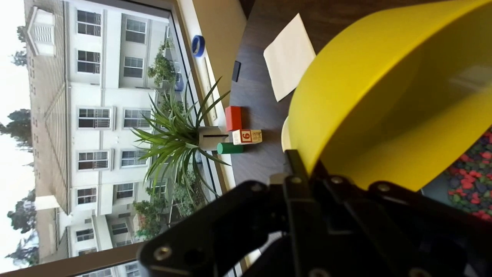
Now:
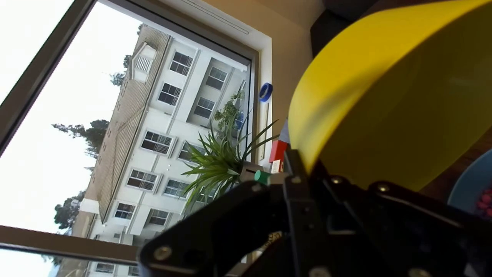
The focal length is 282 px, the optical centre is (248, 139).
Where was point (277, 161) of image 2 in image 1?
[237, 132]
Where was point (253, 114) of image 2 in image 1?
[192, 73]
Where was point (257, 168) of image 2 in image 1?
[213, 130]
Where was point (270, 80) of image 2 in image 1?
[199, 32]
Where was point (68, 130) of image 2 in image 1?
out of view
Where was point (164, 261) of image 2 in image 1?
on the gripper
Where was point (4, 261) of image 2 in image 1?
out of view
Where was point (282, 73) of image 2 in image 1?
[210, 20]
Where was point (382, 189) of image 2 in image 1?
on the gripper
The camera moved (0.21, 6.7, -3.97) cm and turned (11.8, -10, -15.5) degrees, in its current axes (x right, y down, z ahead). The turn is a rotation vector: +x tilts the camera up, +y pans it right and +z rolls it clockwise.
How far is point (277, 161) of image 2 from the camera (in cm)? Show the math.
In image 1: (237, 132)
Lens distortion: small
Corrected for the turn = (237, 132) rotated by (-11.8, 10, 15.5) degrees = (281, 194)
Shift in y = 194 - 161 = 33 px
Pixels from centre = 194 - 139 = 55 px
Depth = (focal length * move down - pixels from centre * move ahead) / shift = (282 * 6.7 - 55 * (-3.97)) / 33 = (1889.4 - (-218.35)) / 33 = 2107.75 / 33 = 63.9 cm
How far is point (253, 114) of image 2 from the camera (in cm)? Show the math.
In image 1: (192, 73)
Lens distortion: small
Corrected for the turn = (192, 73) rotated by (-11.8, 10, 15.5) degrees = (253, 127)
Shift in y = 127 - 114 = 13 px
Pixels from centre = 127 - 139 = -12 px
Depth = (focal length * move down - pixels from centre * move ahead) / shift = (282 * 6.7 - (-12) * (-3.97)) / 13 = (1889.4 - 47.64) / 13 = 1841.76 / 13 = 141.7 cm
